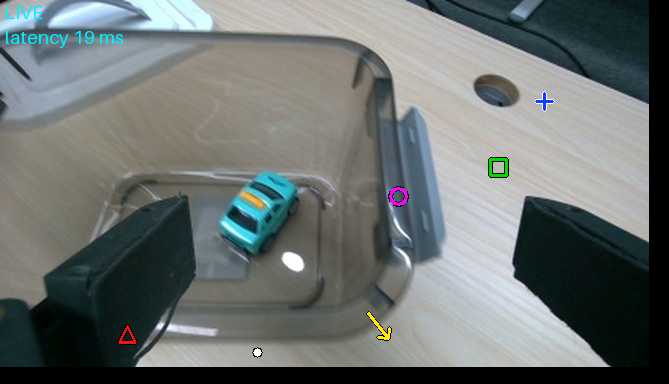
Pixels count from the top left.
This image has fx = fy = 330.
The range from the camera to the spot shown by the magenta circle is 14.5 cm.
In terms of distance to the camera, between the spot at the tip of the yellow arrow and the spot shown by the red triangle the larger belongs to the spot at the tip of the yellow arrow.
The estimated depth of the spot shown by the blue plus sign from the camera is 35.6 cm.
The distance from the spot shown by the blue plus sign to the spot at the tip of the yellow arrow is 30.3 cm.
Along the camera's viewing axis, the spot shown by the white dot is 22.9 cm out.
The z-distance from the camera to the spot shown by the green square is 31.2 cm.
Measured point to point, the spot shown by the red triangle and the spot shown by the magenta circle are 11.2 cm apart.
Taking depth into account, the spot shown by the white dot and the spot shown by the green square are 26.2 cm apart.
